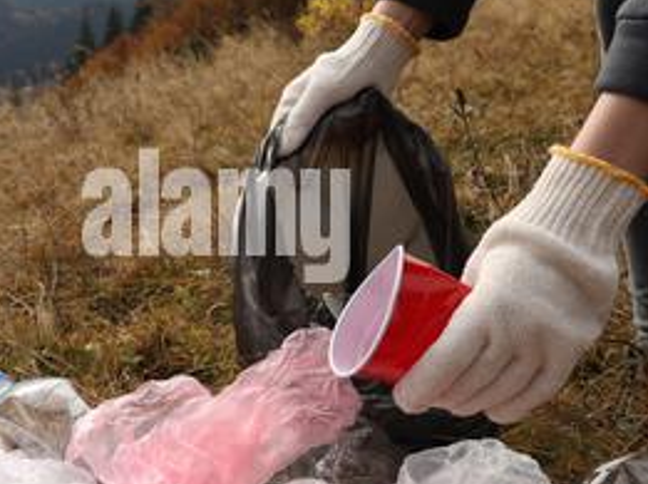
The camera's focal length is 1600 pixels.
the white knitted glove @ [532, 296] est. width: 0.10 meters
the white knitted glove @ [532, 296] estimated length: 0.20 meters
nearest pick (the white knitted glove @ [532, 296], the pink plastic bag @ [219, 435]): the white knitted glove
